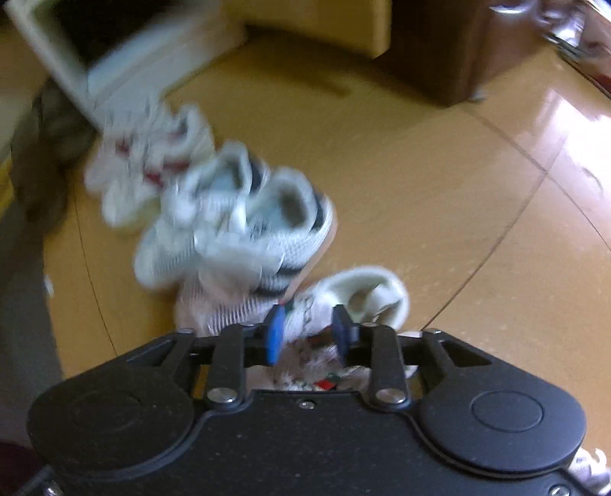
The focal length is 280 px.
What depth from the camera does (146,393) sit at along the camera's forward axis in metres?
0.052

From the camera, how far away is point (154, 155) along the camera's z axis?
0.908 ft

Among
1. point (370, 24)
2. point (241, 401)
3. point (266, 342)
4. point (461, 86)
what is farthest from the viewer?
point (461, 86)

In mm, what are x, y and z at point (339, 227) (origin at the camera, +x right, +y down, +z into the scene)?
(26, -21, 259)

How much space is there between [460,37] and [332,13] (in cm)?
14.2

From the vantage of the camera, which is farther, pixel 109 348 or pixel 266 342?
pixel 109 348

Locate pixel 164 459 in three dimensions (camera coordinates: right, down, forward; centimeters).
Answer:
(-2.7, 3.8, 3.6)

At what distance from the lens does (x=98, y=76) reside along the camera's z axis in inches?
11.48

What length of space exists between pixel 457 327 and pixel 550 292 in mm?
111

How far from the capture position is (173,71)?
38.2 cm

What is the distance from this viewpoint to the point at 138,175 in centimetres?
27.3

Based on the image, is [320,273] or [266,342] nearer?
[266,342]

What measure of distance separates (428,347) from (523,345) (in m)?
0.192

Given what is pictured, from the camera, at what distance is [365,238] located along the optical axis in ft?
0.824

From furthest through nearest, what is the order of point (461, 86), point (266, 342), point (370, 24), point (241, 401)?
1. point (461, 86)
2. point (370, 24)
3. point (266, 342)
4. point (241, 401)

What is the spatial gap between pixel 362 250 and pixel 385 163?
0.101 metres

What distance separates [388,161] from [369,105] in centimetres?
9.6

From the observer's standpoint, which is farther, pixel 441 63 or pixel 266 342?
pixel 441 63

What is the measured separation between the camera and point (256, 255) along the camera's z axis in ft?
0.621

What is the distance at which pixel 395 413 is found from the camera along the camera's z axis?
5.2cm

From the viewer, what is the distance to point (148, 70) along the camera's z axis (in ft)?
1.142

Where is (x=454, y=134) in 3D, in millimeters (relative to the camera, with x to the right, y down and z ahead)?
(169, -137, 283)

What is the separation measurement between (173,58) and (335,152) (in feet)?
1.155
